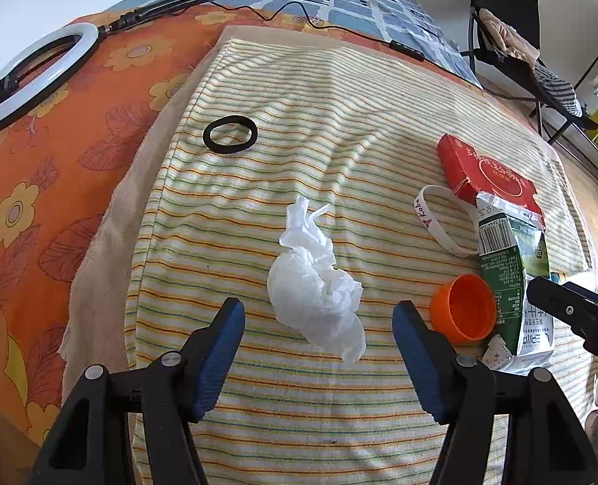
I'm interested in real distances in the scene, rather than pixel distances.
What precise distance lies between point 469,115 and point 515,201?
0.17 meters

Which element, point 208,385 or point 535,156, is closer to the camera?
point 208,385

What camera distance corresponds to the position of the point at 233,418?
12.3 cm

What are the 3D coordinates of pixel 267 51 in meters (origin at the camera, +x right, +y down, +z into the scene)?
(-0.040, -0.218, 0.267)

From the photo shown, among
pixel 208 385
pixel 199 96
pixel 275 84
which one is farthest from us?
pixel 275 84

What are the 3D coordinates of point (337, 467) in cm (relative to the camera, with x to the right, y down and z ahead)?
(1.9, 12.8, 12.0)

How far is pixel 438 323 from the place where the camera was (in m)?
0.16

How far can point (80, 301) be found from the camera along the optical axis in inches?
5.01

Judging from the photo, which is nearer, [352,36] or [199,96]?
[199,96]

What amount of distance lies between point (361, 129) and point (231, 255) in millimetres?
158

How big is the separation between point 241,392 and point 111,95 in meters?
0.30

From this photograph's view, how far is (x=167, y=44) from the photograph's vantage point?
277 mm

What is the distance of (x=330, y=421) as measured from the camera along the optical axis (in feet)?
0.43

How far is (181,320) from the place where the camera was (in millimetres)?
135

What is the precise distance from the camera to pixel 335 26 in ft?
1.23

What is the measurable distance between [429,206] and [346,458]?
0.630ft

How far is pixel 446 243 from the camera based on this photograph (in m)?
0.19

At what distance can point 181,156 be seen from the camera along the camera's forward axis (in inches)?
7.24

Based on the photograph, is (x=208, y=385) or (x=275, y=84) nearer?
(x=208, y=385)

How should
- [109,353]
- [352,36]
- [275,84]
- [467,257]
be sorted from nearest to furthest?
1. [109,353]
2. [467,257]
3. [275,84]
4. [352,36]

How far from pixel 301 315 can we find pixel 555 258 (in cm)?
31.7

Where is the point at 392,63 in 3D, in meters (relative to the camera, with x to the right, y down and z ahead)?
(0.120, -0.233, 0.298)

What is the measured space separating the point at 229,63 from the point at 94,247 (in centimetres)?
22.4
